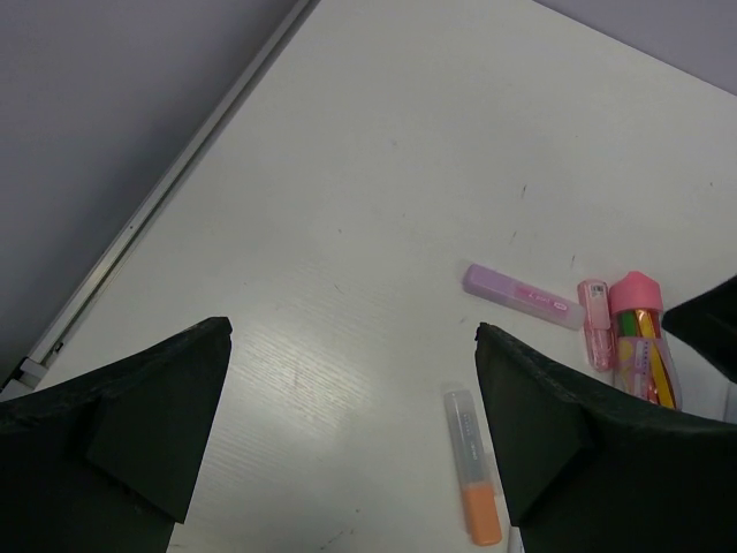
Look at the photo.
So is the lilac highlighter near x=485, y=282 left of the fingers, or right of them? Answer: right
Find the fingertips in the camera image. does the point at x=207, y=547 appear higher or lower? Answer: lower
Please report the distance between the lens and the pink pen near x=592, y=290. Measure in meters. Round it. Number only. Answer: 0.42
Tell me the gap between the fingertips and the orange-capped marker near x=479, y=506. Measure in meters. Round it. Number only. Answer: 0.27
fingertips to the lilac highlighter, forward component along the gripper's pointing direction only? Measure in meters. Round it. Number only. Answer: 0.18
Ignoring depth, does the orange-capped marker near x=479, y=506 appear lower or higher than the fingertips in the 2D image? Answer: lower
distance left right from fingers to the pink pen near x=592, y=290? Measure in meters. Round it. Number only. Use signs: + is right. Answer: 0.22
